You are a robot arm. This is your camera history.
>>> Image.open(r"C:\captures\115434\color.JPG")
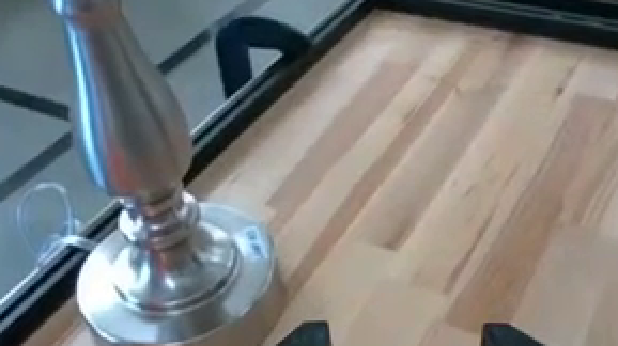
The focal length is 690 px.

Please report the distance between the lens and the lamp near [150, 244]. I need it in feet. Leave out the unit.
1.3
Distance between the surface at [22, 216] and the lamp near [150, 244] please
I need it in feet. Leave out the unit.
5.9
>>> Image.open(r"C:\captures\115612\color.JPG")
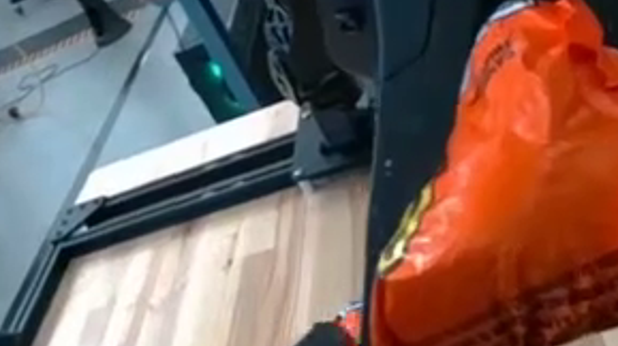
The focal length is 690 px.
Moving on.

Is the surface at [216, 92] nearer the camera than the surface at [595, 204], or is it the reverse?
surface at [595, 204]
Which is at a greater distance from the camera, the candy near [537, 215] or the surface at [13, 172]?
surface at [13, 172]
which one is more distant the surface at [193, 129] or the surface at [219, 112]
surface at [193, 129]
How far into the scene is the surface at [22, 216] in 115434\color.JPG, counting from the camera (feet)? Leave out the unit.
6.7
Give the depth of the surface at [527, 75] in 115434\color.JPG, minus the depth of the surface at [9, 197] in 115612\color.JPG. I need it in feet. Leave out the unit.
-9.3
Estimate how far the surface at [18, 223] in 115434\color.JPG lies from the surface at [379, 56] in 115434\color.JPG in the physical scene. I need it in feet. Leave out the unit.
5.3
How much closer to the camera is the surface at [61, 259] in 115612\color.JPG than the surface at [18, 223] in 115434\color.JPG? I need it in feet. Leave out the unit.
3.9
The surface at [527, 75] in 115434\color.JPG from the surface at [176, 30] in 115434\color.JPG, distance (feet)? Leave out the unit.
7.8
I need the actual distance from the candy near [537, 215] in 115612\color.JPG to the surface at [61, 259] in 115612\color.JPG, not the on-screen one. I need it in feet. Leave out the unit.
2.7
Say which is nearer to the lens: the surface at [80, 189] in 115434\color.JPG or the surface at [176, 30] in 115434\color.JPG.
surface at [80, 189] in 115434\color.JPG
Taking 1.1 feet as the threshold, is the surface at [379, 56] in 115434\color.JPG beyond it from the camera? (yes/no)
yes
